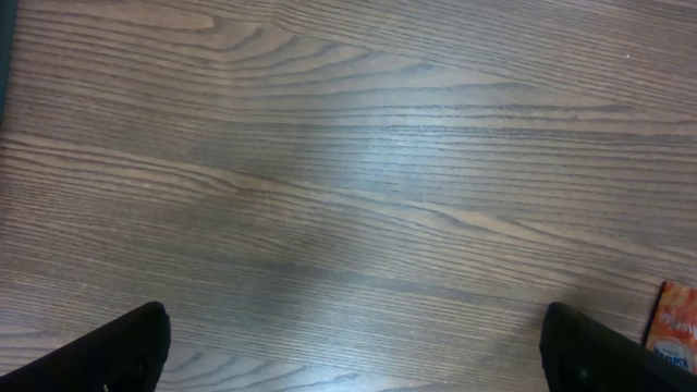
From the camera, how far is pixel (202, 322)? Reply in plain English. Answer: The camera sees pixel (202, 322) at a depth of 310 mm.
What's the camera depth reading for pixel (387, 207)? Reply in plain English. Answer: The estimated depth of pixel (387, 207) from the camera is 312 mm.
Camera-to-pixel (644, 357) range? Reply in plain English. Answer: Looking through the camera, pixel (644, 357) is about 63 mm away.
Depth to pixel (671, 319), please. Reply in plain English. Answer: From the viewpoint of this photo, pixel (671, 319) is 316 mm away.
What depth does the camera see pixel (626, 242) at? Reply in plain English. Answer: From where the picture was taken, pixel (626, 242) is about 330 mm away.
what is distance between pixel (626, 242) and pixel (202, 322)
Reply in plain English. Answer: A string stretched from pixel (626, 242) to pixel (202, 322) would measure 397 mm.
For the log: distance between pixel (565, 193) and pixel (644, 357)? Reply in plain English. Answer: Going straight from pixel (565, 193) to pixel (644, 357) covers 297 mm.
